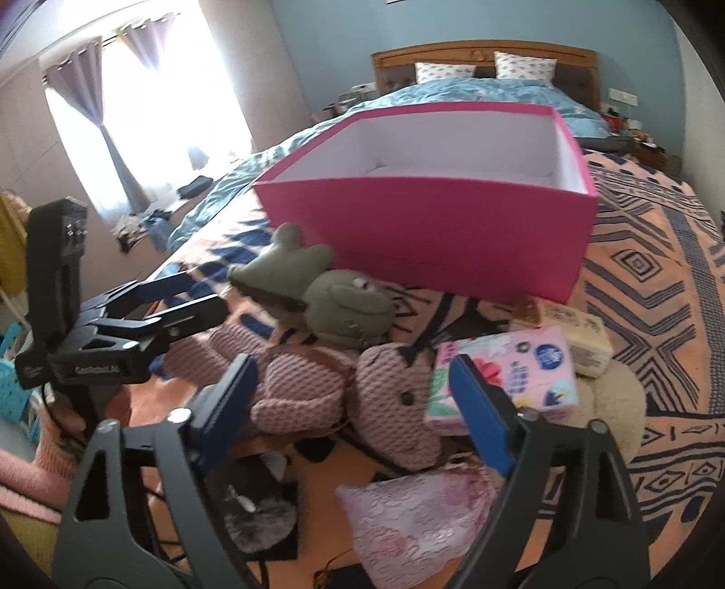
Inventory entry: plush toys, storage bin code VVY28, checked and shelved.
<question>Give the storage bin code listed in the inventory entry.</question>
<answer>The storage bin code is VVY28.</answer>
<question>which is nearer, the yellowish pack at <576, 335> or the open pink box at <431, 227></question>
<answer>yellowish pack</answer>
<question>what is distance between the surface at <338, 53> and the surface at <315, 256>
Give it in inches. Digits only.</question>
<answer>102.3</answer>
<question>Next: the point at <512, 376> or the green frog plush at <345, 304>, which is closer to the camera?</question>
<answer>point at <512, 376></answer>
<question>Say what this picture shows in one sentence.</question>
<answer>It shows a gripper's view of soft toys, small packages and a large pink box on a patterned cloth in a bedroom.</answer>
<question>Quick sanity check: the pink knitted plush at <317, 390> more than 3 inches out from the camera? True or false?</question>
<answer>True.</answer>
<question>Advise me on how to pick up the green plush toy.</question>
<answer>Grip it gently around its soft body and lift it slowly, so the fabric isn't pulled or snagged.</answer>
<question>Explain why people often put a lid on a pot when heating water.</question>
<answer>A lid traps heat and steam, so the water boils faster and uses less energy.</answer>
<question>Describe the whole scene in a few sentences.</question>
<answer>An open pink box with a white interior sits on a patterned orange and black cloth, with plush toys, a small pouch and some small packages in front of it. Black gripper jaws reach in from the bottom of the view, and another black gripper-like device is at the left. Behind them are a bed with blue bedding and a bright window with grey curtains.</answer>
